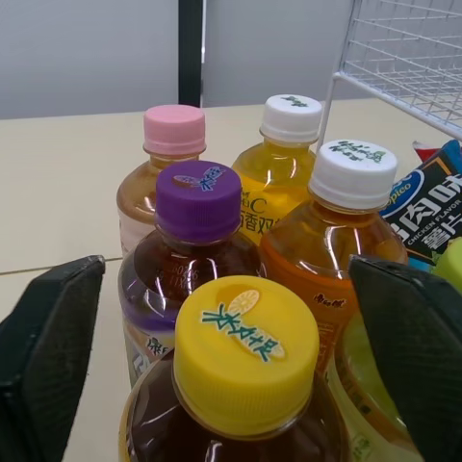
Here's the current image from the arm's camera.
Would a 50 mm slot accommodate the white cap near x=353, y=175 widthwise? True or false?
true
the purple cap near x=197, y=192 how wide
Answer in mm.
Around 28 mm, I'd say.
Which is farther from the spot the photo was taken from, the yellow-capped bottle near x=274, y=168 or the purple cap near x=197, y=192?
Probably the yellow-capped bottle.
